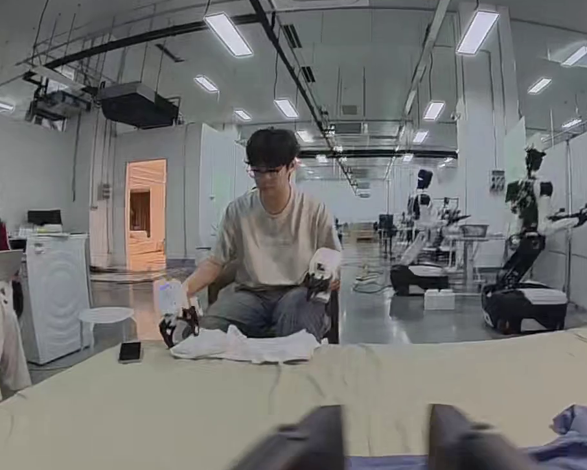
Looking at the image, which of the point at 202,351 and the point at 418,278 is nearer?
the point at 202,351

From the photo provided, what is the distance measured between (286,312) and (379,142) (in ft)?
24.659

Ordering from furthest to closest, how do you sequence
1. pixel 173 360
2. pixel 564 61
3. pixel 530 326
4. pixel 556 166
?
pixel 564 61, pixel 556 166, pixel 530 326, pixel 173 360

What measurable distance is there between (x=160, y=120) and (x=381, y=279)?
549.8 cm

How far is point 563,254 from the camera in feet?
10.331

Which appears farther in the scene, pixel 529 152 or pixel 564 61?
pixel 564 61

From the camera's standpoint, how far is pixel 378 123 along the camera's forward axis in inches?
318.57

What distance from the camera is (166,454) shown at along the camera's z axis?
1.930 ft

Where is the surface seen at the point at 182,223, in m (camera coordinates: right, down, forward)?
(-2.199, -0.223, 7.123)

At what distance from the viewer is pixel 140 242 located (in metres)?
7.398

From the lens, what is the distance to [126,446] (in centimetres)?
60.5

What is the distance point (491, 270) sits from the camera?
14.674 feet

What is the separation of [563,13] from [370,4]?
372.5 cm

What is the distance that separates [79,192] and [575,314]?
8494mm

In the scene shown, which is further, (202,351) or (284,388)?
(202,351)

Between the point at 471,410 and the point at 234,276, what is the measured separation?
120.8 cm

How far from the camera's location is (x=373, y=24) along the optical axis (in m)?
6.466

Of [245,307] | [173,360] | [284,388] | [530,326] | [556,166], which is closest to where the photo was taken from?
[284,388]

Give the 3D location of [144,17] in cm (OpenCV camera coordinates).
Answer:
(-306.5, -406.4, 601.3)

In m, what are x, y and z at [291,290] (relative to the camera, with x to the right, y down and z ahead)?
(-0.013, 0.233, 1.560)

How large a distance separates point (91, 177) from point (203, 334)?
23.272 feet

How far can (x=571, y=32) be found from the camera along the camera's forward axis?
5260 mm

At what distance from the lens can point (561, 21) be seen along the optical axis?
502.6 cm
